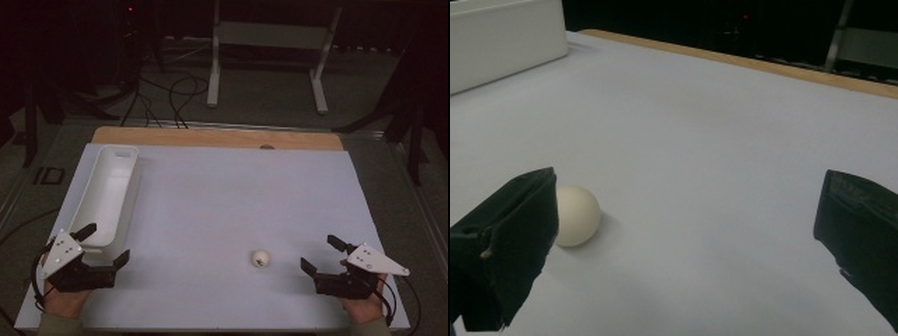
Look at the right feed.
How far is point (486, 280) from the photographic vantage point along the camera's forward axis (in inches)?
2.30

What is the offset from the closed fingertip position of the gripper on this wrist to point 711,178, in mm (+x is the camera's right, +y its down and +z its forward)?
(30, 3, 151)

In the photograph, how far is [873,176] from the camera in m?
0.267

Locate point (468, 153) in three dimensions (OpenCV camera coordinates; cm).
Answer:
(-20.5, -1.5, 29.0)

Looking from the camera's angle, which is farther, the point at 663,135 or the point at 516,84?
the point at 516,84

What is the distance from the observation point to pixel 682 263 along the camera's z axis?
0.646ft

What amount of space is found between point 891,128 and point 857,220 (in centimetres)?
31.7

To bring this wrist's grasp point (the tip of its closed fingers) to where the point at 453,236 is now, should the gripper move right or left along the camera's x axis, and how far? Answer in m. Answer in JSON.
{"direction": "left", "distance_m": 0.044}

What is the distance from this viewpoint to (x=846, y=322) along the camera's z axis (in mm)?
171

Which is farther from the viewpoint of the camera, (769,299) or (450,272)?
(769,299)

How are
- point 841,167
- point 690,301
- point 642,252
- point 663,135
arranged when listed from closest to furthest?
point 690,301 < point 642,252 < point 841,167 < point 663,135

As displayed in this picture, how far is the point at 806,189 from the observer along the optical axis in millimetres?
255

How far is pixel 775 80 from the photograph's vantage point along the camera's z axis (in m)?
0.428

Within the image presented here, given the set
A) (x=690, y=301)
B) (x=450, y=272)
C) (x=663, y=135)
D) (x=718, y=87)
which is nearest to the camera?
(x=450, y=272)

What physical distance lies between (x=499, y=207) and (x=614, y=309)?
5.05 inches

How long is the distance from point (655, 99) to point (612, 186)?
0.549ft

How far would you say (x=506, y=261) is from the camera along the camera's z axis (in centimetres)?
6.3

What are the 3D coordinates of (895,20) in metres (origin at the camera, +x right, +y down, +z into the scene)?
(0.935, -0.625, 1.339)

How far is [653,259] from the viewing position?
19.9 centimetres

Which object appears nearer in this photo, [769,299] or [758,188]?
[769,299]

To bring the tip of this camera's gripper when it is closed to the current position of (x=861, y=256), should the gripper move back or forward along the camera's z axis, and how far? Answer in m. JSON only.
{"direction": "back", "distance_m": 0.036}

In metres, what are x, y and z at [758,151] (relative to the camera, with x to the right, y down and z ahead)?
(0.080, -0.015, 0.296)

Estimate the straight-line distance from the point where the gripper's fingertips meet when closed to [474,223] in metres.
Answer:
0.068

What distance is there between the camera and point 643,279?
187 millimetres

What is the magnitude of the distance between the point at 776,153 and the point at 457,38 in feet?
1.331

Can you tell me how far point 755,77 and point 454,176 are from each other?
38.4 centimetres

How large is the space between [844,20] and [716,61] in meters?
1.301
